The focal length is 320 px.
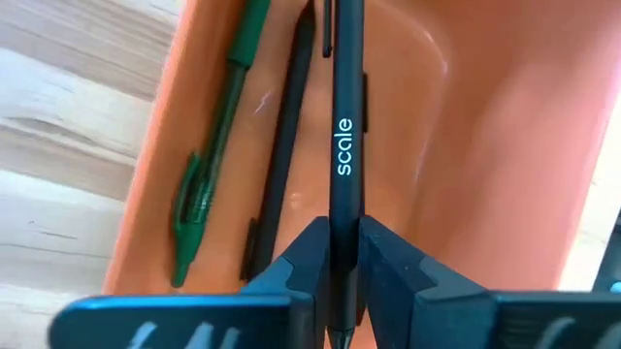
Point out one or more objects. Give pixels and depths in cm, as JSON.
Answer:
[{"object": "red bin", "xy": [466, 126], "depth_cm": 16.4}, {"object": "black pen", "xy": [345, 145], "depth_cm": 9.7}]

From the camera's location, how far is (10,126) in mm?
121

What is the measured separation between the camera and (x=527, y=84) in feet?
0.467

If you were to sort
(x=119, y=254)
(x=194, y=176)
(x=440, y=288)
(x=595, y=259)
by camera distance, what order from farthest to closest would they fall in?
(x=595, y=259) > (x=194, y=176) > (x=119, y=254) > (x=440, y=288)

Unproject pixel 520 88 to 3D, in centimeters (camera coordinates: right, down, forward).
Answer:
(9.4, -4.0, 14.5)

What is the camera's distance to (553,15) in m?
0.134

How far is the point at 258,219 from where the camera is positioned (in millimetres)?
156

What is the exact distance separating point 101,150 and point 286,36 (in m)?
0.097

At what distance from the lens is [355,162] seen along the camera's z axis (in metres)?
0.097

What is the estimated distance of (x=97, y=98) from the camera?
12.9cm

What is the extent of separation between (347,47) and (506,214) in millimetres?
100

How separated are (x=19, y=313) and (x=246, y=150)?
0.375 ft

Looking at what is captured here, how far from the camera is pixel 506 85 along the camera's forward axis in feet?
0.493

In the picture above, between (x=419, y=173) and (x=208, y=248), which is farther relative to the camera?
(x=419, y=173)

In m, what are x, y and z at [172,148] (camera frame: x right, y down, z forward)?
(-0.050, -0.009, 0.109)

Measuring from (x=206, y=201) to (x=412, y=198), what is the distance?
10.8 centimetres

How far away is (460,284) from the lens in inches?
2.43

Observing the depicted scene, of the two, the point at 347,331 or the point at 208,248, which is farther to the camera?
the point at 208,248
